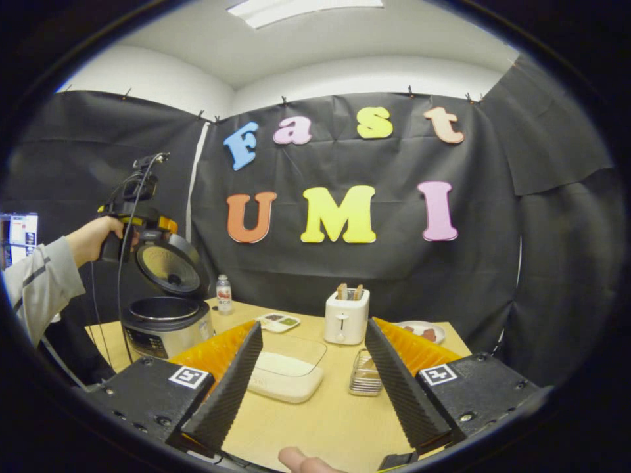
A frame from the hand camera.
1. Of the small bottle at x=224, y=293 and the rice cooker at x=167, y=325, which lies nearer to the camera? Tell me briefly.
Closer: the rice cooker
2. Is it more than 700 mm from the camera to the white toaster at x=346, y=315?
no
3. which of the surface at x=465, y=304 and the surface at x=355, y=86 does the camera see from farther away
Tell me briefly.
The surface at x=355, y=86, I'd say.
